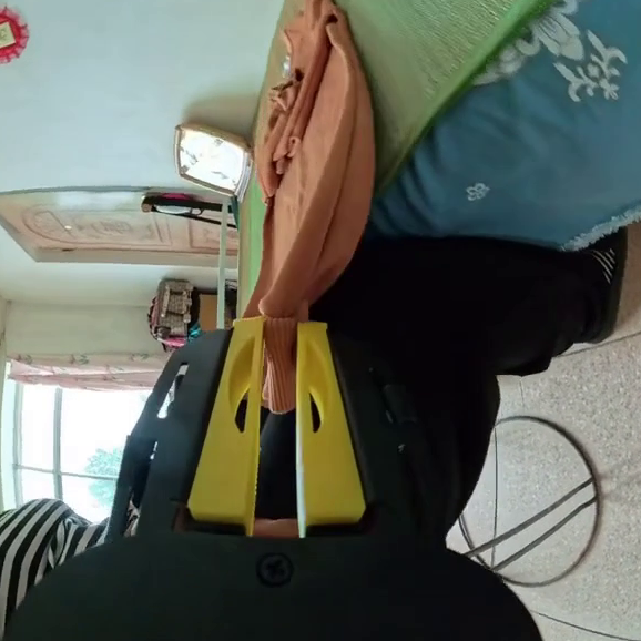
(1) Work out how far point <175, 125> is from the camera's viewpoint. Reply in plain English.
Solution: Approximately 1.17 m.
(2) Point <18, 445> — depth? Reply in plain English.
Solution: Estimated at 2.42 m.
(3) At what distance from the camera does point <80, 202> appear? Reply in plain English.
Solution: Point <80, 202> sits about 1.53 m away.
